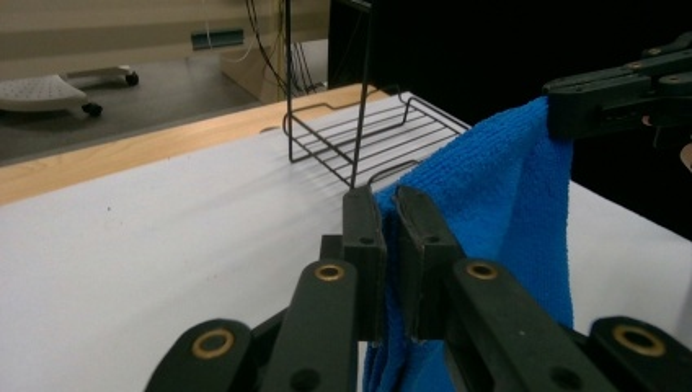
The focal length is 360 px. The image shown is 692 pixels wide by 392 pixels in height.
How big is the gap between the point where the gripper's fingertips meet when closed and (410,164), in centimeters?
33.9

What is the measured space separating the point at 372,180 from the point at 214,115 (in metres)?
1.462

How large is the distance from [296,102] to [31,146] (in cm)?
135.6

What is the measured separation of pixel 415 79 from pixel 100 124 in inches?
52.73

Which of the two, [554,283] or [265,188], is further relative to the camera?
[265,188]

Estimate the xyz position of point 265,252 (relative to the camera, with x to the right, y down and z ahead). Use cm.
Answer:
(-7.1, 4.9, 30.9)

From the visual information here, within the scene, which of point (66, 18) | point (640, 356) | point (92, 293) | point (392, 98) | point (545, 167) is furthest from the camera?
point (66, 18)

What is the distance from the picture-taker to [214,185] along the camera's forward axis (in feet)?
1.210

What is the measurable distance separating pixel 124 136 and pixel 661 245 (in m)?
1.682

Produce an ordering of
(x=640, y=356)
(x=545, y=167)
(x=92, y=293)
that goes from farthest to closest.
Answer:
(x=92, y=293) → (x=545, y=167) → (x=640, y=356)

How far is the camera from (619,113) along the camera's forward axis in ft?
0.527

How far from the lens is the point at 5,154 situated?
1285 mm

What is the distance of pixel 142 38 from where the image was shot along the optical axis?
4.011ft

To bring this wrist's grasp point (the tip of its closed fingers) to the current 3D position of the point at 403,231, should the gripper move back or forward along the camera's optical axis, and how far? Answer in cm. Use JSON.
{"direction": "back", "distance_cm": 4.1}

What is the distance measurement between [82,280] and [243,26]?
138.8 centimetres

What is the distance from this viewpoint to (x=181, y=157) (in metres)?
0.400

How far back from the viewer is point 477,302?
50mm

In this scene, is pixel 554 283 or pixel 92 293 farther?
pixel 92 293

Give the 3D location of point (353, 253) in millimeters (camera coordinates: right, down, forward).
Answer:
(1, 11, 66)

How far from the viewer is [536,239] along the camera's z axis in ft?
0.565

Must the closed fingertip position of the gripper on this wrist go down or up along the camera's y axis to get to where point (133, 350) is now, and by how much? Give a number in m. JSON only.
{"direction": "down", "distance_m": 0.094}

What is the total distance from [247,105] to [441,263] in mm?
1850

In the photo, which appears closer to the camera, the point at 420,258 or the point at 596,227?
the point at 420,258

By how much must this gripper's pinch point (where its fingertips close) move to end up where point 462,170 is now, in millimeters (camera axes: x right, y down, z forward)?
(34, -17, 18)

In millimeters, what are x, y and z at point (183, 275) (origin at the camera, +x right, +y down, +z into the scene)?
(-130, 63, 281)

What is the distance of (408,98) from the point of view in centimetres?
55.7

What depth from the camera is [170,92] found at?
5.881ft
